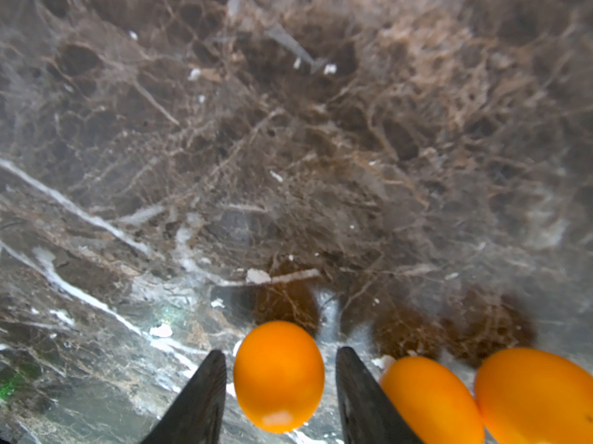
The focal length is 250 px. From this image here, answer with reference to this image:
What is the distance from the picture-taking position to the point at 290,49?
6.9 cm

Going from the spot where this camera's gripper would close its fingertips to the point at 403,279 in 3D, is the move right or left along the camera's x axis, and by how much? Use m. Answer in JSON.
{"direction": "right", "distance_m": 0.043}

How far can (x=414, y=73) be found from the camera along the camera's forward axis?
69mm

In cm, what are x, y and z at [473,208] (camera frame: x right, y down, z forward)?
(5.4, -0.4, 8.0)

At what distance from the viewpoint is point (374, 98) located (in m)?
0.07

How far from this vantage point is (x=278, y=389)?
0.08 meters

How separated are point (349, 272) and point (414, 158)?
4.1cm

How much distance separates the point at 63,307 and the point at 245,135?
125 mm

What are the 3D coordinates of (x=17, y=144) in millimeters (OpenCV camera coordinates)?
(-105, -27, 86)

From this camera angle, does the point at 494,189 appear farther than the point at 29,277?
No

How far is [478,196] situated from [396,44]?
0.156 feet

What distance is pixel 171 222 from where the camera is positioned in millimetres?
92

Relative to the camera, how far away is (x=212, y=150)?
81 mm

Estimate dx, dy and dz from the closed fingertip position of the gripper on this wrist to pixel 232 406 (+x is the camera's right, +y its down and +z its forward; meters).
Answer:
(-0.028, 0.040, 0.034)

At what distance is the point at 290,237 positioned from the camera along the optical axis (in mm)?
90

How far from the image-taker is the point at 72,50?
2.89 inches

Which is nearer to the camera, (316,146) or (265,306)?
(316,146)

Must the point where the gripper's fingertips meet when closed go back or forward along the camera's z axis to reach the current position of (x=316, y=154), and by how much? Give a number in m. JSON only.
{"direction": "back", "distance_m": 0.017}

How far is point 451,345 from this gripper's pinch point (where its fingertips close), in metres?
0.07

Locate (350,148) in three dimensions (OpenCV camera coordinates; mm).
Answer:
(16, -21, 77)

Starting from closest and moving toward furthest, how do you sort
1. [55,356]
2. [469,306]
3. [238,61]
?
[238,61], [469,306], [55,356]

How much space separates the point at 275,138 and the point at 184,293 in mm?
72

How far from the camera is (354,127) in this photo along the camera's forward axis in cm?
7.5

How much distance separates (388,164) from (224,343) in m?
0.10

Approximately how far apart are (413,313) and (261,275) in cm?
5.9

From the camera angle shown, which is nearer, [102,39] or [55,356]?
[102,39]

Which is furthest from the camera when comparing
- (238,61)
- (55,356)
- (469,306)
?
(55,356)
